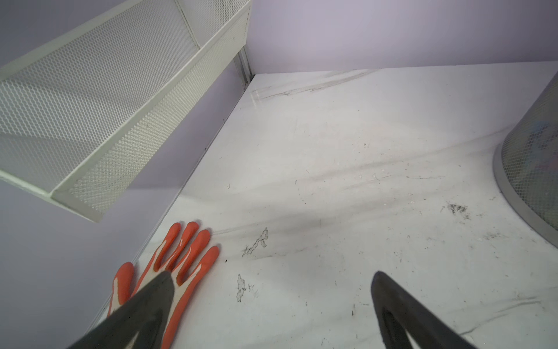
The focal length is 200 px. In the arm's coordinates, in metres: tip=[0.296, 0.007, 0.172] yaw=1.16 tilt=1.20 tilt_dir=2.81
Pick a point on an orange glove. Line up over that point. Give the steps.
Orange glove: pixel (196, 247)
Spot straight below the gripper: (303, 324)
Offset right in the picture ≈ -0.134 m
Offset up in the picture ≈ 0.081 m
Picture right, in the arm's axes = (cos(yaw), sin(yaw)) = (cos(1.16), sin(1.16)) = (0.399, 0.917)
Picture up, in the arm's axes = (-sin(yaw), cos(yaw)) = (-0.917, 0.399)
Move = offset right · picture right + offset up · picture up = -0.134 · (0.399, 0.917) + 0.081 · (-0.917, 0.399) = (-0.128, -0.091) m
Target = tip + move = (0.296, 0.007) + (-0.128, -0.091) = (0.168, -0.084) m
Length of the move = √((-0.128)² + (-0.091)²) = 0.157 m
Lined up to begin with (within 0.02 m)? 0.157 ≥ 0.02, so no
